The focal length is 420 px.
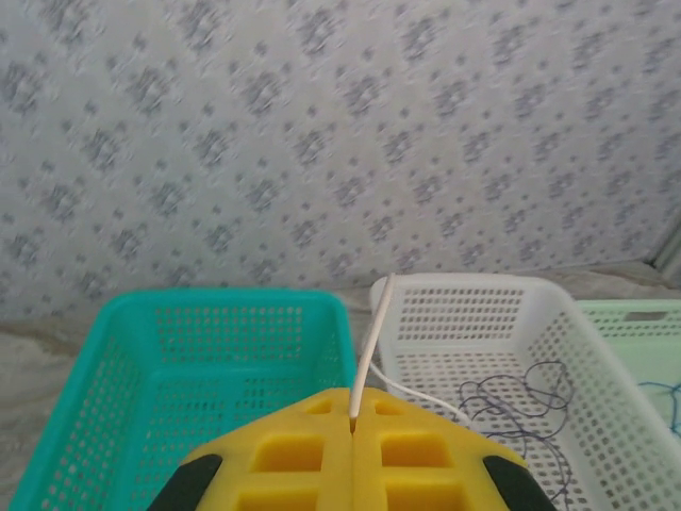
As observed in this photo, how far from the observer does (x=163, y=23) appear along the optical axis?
1.295 feet

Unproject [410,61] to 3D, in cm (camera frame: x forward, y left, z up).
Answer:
(47.6, -7.4, 22.3)

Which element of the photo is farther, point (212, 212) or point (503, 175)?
point (503, 175)

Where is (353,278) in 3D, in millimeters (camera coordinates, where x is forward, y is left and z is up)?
(670, -13, -36)

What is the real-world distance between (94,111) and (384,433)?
1.575 feet

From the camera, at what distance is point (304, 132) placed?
0.498m

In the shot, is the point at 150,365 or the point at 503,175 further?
the point at 503,175

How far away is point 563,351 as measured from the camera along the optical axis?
519mm

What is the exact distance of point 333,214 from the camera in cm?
58.3

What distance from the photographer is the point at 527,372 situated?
0.548 meters

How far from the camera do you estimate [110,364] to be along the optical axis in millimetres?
417

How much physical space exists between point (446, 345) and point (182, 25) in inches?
19.06

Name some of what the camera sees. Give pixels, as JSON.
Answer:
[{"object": "white cable", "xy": [372, 330]}]

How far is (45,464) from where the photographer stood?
31.2cm

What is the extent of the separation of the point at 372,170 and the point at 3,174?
1.375ft

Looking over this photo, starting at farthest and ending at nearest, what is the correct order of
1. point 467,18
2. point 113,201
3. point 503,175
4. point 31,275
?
point 503,175
point 31,275
point 113,201
point 467,18

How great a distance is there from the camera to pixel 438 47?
1.554ft

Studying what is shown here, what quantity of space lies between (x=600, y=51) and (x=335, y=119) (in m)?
0.353
